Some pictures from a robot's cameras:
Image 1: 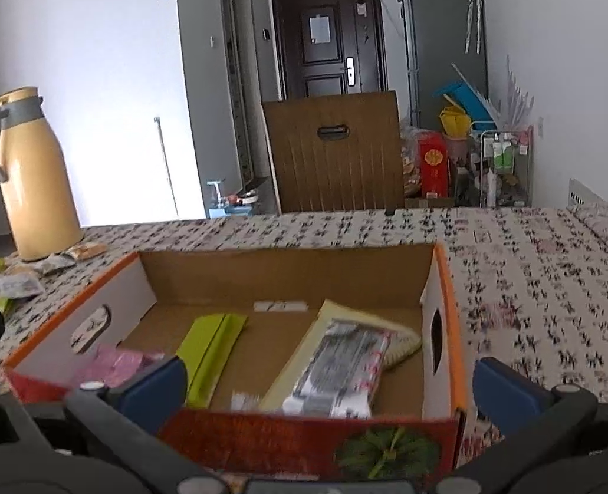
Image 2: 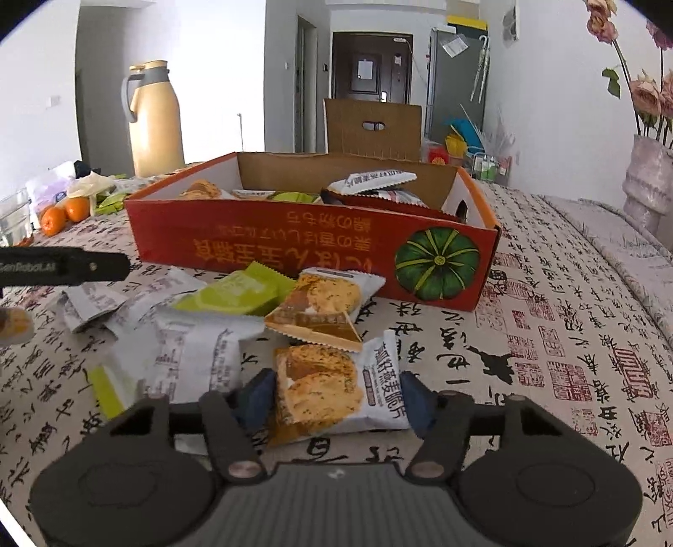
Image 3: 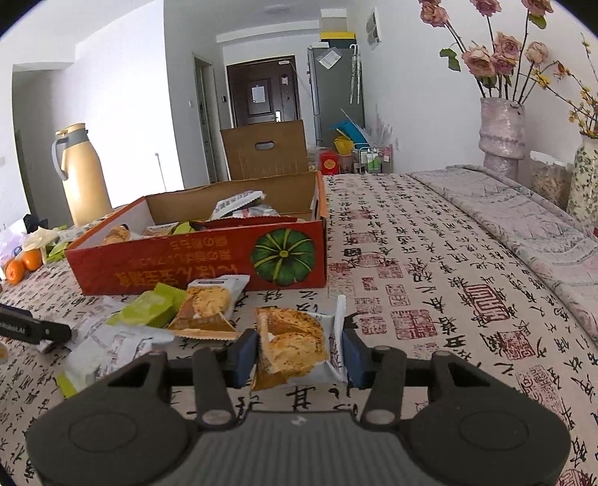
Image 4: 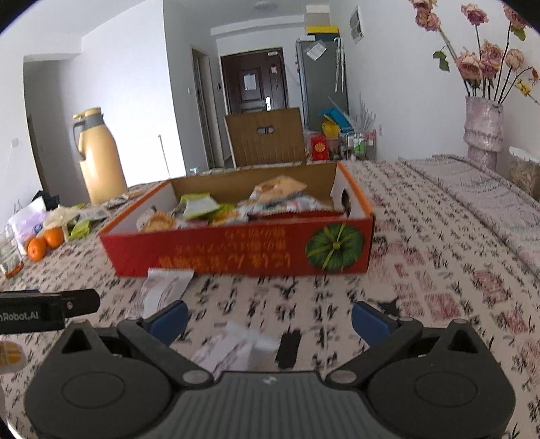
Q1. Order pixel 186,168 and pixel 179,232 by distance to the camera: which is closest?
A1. pixel 179,232

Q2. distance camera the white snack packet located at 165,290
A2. 0.24 m

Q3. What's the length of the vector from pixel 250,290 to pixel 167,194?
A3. 0.29 m

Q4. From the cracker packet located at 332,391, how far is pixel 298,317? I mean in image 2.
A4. 0.06 m

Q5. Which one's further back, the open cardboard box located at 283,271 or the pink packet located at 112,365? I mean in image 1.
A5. the open cardboard box

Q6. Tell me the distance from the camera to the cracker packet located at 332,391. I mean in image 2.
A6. 0.13 m

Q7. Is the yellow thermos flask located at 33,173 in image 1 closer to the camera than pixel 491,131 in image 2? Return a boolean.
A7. true

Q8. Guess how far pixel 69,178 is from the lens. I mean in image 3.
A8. 0.55 m

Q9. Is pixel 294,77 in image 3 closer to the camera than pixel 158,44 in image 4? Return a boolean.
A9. false

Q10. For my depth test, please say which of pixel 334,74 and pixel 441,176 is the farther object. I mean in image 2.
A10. pixel 334,74

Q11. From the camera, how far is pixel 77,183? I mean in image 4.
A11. 2.84 m

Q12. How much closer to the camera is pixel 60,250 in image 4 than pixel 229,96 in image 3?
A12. 3.56 m

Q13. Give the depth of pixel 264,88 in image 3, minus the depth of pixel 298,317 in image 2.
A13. 3.75 m

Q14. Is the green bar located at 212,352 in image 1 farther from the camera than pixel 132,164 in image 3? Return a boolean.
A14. false

